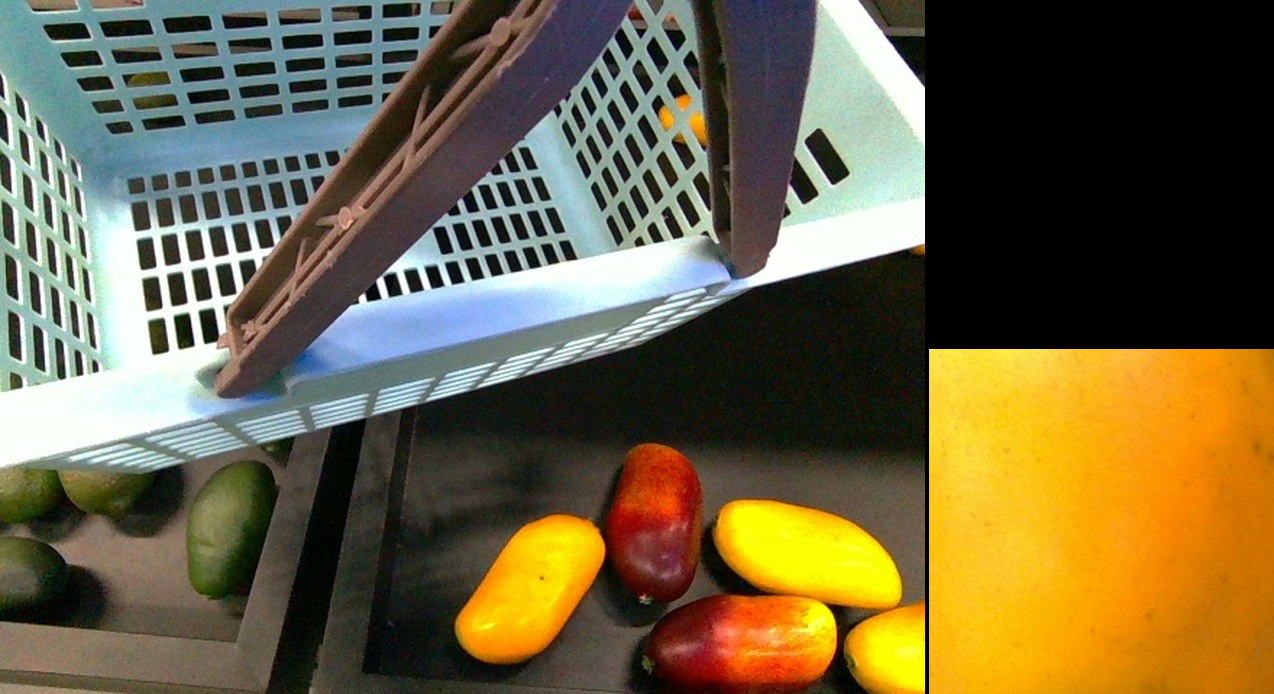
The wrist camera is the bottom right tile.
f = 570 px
- measured distance pixel (957, 691) to the yellow-orange mango @ (1088, 526): 23 millimetres
- direct distance pixel (1007, 372)–pixel (962, 497): 14 millimetres
- the yellow-orange mango @ (1088, 526) z distance from camera: 59 millimetres
- pixel (1007, 372) z-depth: 60 millimetres
- camera-to-pixel (957, 691) distance: 62 millimetres
